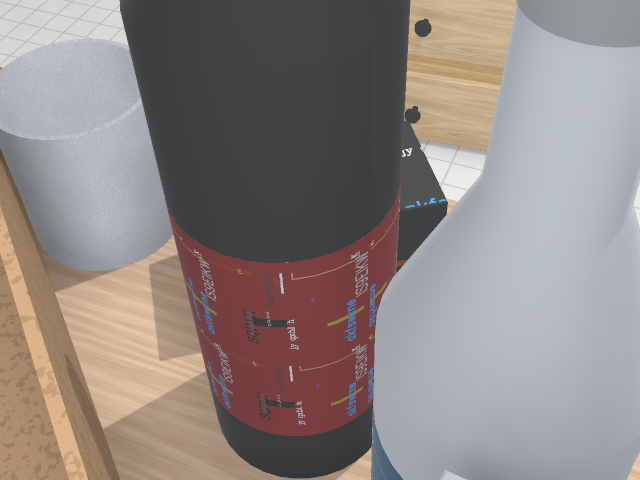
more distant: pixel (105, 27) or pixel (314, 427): pixel (105, 27)
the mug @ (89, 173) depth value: 42.9 cm
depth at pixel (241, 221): 26.3 cm
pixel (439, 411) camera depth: 19.3 cm
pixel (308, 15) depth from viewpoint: 21.7 cm
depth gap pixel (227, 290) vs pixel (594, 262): 12.5 cm
